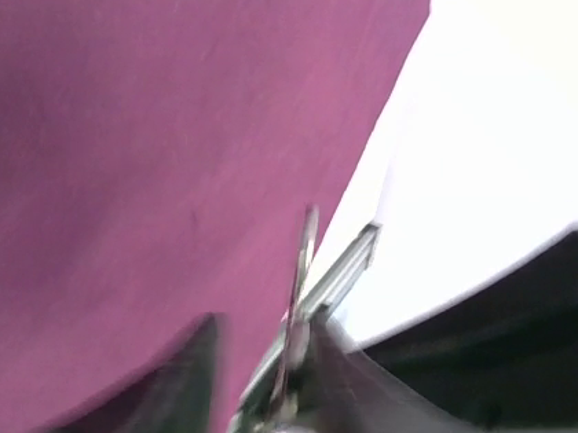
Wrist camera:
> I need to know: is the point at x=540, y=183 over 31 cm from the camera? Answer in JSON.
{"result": true}
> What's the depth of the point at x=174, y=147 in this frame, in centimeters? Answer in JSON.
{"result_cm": 24.8}
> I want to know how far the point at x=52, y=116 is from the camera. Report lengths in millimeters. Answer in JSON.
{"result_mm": 176}
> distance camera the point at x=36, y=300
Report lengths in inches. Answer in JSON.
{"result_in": 7.8}
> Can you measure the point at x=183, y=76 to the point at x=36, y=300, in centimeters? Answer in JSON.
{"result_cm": 11.0}
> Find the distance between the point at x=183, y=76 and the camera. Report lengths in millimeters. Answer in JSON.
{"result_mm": 235}
